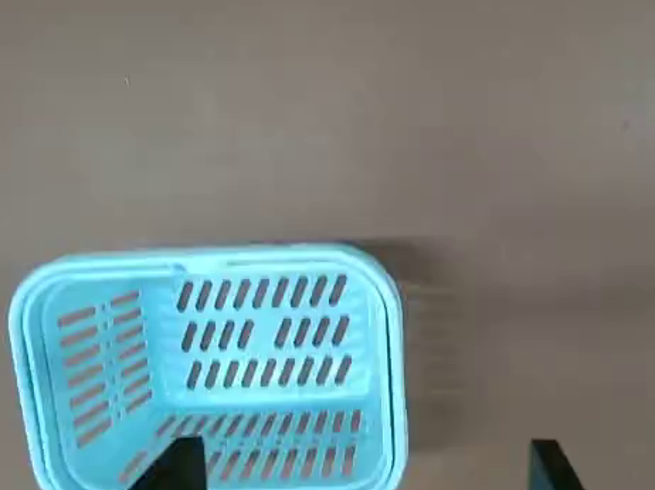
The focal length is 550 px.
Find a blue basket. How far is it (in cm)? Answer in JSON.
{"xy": [262, 350], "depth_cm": 63.4}
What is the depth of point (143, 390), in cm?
61.1
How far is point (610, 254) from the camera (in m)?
0.608
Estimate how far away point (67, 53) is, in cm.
58.8
